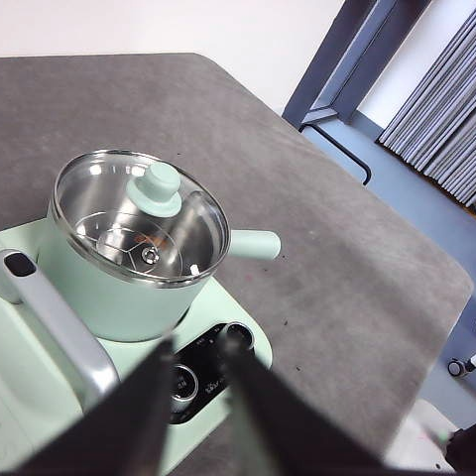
The arm's lateral step to align the jaws with the pot seen at x=137, y=235 is 54mm left.
Aligning the claw with the knob seen at x=185, y=381 in the gripper frame takes 13mm left and 167mm down.
Distance from the claw tips to the lid seen at x=135, y=213 is estimated at 261mm.
